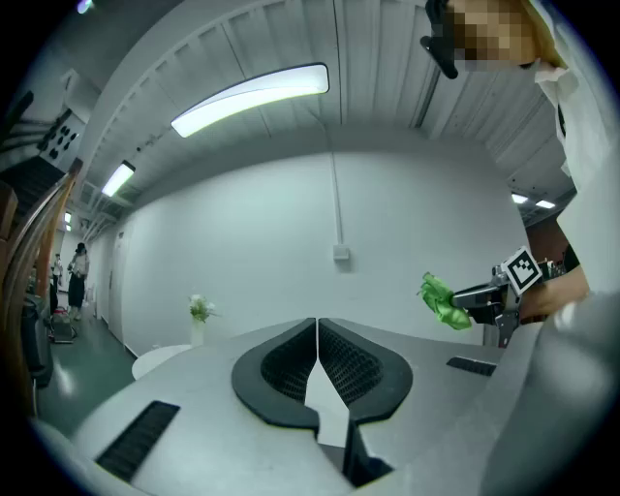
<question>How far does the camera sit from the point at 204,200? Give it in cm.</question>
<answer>The camera is separated from the point at 204,200 by 117.7 centimetres.</answer>
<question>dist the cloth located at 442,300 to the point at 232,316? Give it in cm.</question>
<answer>From the cloth located at 442,300 to the point at 232,316 it is 108.0 centimetres.</answer>
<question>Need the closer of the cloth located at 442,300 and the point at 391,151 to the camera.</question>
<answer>Out of the cloth located at 442,300 and the point at 391,151, closest to the camera is the cloth located at 442,300.</answer>
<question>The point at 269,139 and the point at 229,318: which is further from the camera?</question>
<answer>Out of the point at 269,139 and the point at 229,318, the one further from the camera is the point at 269,139.</answer>
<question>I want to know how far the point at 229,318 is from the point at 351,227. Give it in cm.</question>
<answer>The Euclidean distance from the point at 229,318 to the point at 351,227 measures 101.5 centimetres.</answer>
